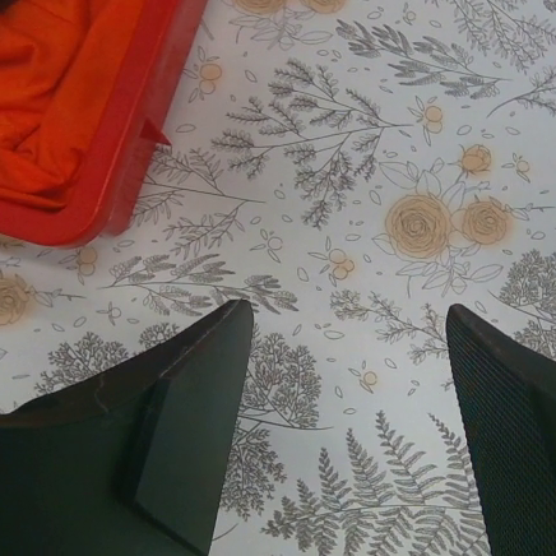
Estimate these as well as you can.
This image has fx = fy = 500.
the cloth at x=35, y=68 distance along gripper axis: 15.1 centimeters.
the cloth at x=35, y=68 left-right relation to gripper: Left.
